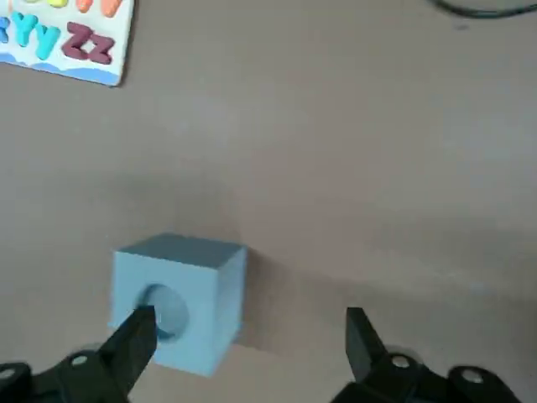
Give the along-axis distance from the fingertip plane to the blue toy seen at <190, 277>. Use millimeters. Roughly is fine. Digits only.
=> 93
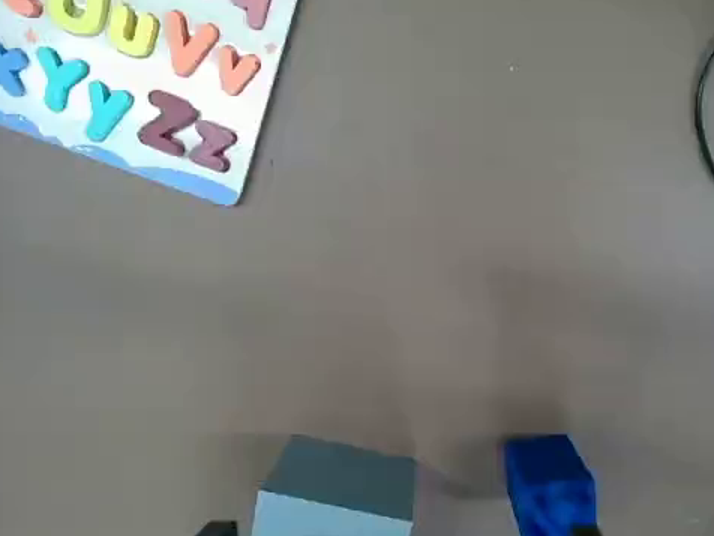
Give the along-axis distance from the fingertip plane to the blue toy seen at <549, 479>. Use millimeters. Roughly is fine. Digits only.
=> 195
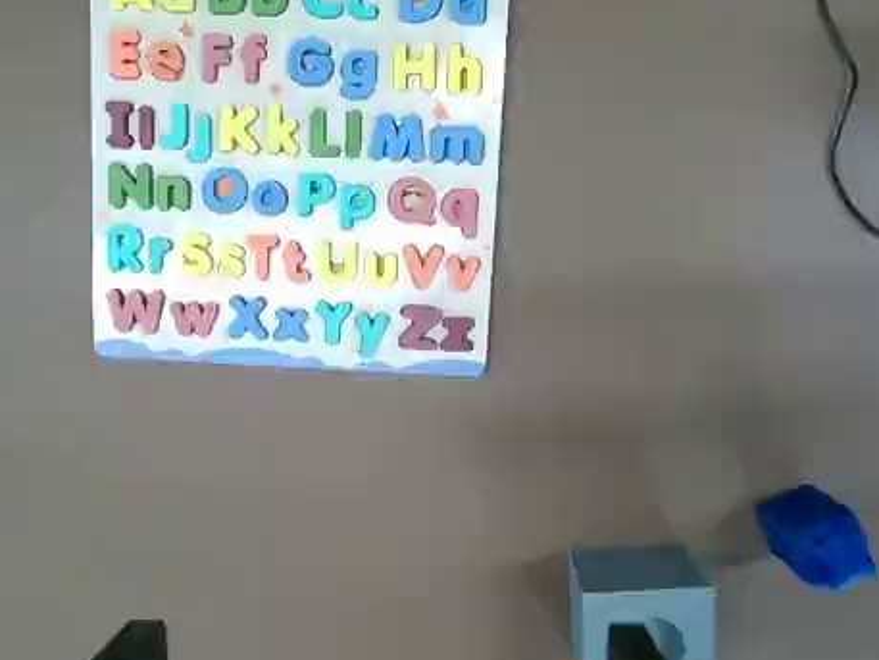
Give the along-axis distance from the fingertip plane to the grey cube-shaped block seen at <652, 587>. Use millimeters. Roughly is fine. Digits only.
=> 346
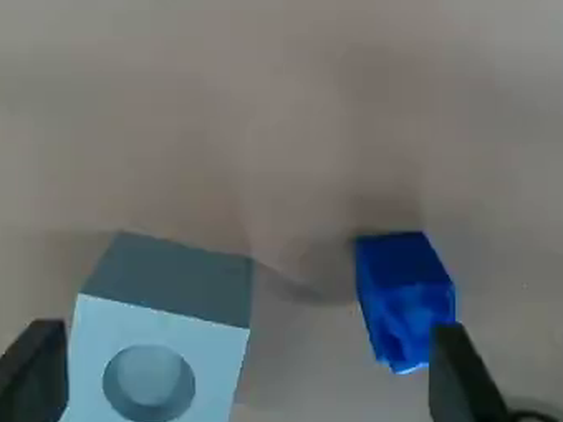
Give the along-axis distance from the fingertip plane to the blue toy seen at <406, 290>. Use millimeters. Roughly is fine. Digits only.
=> 183
